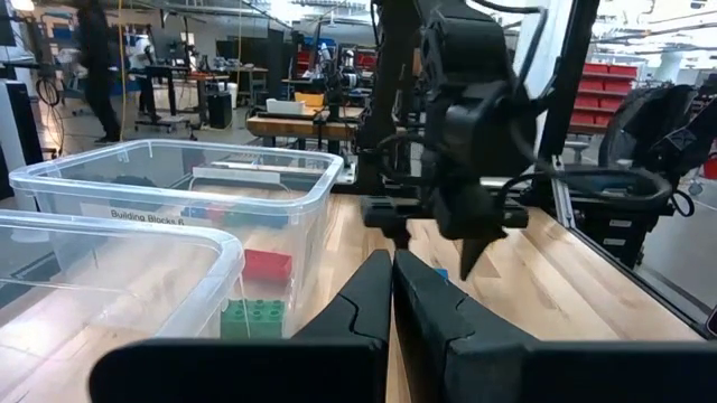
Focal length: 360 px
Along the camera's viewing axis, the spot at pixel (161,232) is 225 millimetres out.
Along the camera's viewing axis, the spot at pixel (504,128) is 283 millimetres out.
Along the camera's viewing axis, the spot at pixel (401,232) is 386 millimetres out.
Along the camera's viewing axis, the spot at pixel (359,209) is 687 millimetres out.
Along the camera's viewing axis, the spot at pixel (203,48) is 4224 millimetres out.
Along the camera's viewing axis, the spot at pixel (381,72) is 618 millimetres out.
